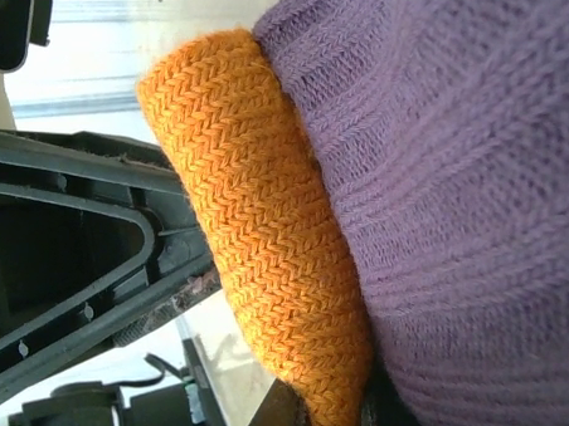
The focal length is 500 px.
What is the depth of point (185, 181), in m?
0.081
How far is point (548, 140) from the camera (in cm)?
5.0
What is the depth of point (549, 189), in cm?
5.1
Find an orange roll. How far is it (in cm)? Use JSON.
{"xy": [256, 210], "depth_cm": 7.8}
